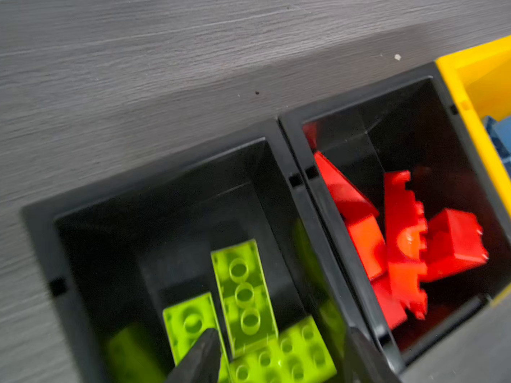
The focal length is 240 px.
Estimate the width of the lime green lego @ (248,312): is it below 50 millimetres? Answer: yes
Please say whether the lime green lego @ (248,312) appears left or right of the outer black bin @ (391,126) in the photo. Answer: left
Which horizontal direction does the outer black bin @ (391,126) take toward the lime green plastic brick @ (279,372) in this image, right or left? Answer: left
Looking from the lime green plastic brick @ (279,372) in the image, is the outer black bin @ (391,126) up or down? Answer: up
